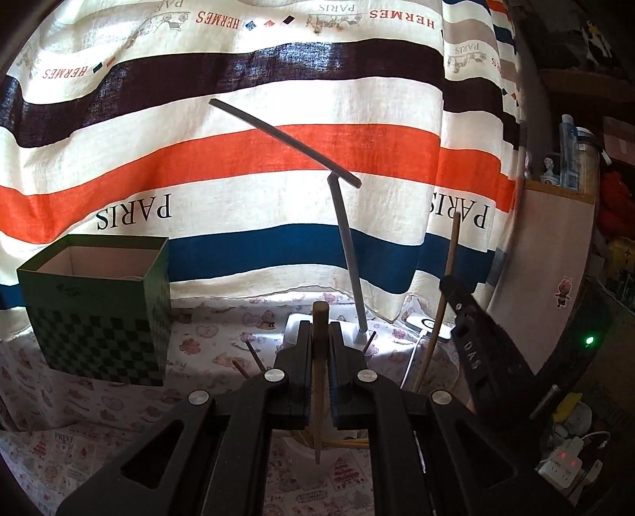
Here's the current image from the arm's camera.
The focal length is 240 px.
So how far away from us is the coarse-woven striped cloth curtain at (278, 147) in this picture?
Roughly 11.2 inches
Depth of point (137, 334) from the viewer?
Roughly 6.8 inches
Please identify which of point (283, 371) and point (444, 214) is nearest the camera.
Point (283, 371)
Depth to point (470, 251), please.
Roughly 11.4 inches
Along the viewing direction, how far away is point (208, 230)?
Roughly 12.2 inches
Which of point (485, 106) and point (371, 395) is at the front, depth-wise?
Point (371, 395)
Can you estimate how far the coarse-woven striped cloth curtain at (278, 147) is from point (208, 230)?
Roughly 5.7 inches
